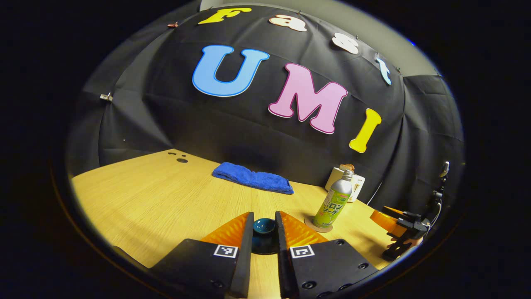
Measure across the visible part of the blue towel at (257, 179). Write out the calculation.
Physical size ≈ 34.6 cm
Opposite edges: (215, 168), (292, 188)
Apparent size = √((292 − 215)² + (188 − 168)²) = 80 px
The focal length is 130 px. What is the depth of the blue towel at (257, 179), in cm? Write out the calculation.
Distance from the camera = focal length × physical size ÷ apparent size = 130 × 34.6 ÷ 80 = 56.2 cm
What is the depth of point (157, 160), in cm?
41.8
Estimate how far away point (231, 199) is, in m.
0.372
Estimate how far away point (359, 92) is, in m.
0.610
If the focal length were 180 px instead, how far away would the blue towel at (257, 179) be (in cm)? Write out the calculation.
Distance from the camera = focal length × physical size ÷ apparent size = 180 × 34.6 ÷ 80 = 77.8 cm
